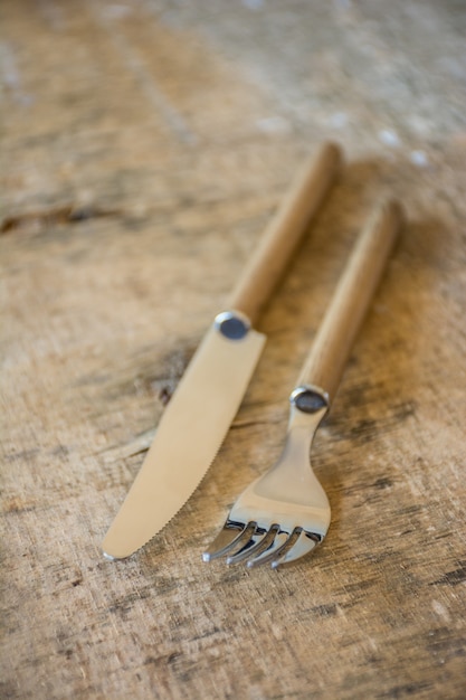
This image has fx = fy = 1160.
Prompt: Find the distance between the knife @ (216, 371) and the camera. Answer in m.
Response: Approximately 0.449 m.

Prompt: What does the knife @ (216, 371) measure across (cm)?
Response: The knife @ (216, 371): about 2.4 cm.

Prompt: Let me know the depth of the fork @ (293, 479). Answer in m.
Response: About 0.411 m.

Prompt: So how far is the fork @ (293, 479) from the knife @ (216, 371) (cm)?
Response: About 6.0 cm apart.

